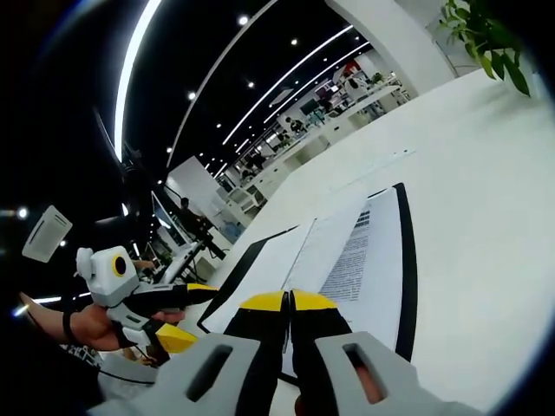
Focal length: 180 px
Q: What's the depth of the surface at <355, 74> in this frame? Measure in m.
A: Depth: 5.00 m.
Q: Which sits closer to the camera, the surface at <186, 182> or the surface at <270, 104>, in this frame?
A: I'd say the surface at <186, 182>.
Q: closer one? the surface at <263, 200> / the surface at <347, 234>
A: The surface at <347, 234> is nearer.
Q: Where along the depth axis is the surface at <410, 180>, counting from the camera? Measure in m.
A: Looks like 0.26 m.
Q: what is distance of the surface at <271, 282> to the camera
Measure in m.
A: The camera is 0.32 m from the surface at <271, 282>.
